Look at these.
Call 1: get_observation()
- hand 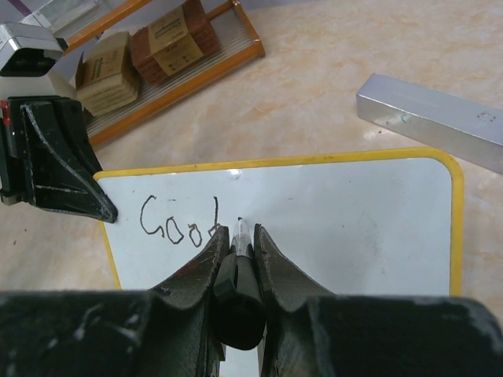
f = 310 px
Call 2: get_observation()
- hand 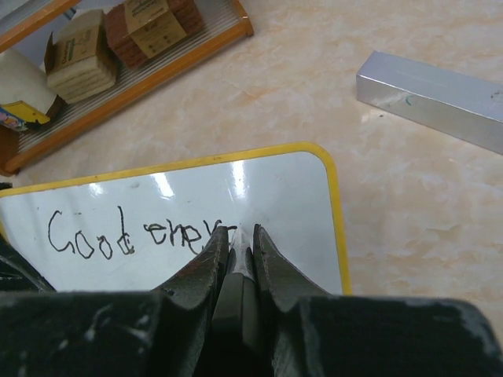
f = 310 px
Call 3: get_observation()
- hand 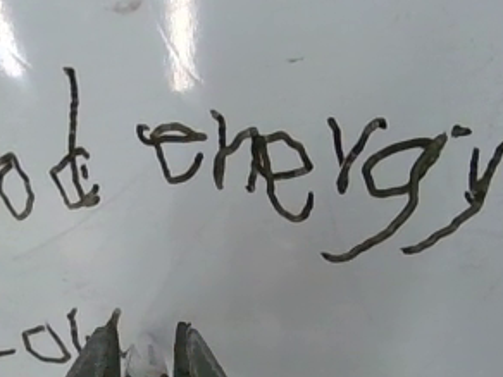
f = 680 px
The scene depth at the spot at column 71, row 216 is 20 cm.
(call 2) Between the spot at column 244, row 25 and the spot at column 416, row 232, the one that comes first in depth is the spot at column 416, row 232.
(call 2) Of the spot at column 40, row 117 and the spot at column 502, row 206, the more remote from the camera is the spot at column 40, row 117.
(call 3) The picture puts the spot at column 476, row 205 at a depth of 18 cm.
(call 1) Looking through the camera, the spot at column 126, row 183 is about 28 cm away.
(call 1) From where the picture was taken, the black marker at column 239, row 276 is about 9 cm away.
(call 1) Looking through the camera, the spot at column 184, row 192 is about 25 cm away.
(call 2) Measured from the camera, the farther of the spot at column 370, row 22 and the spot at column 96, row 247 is the spot at column 370, row 22.
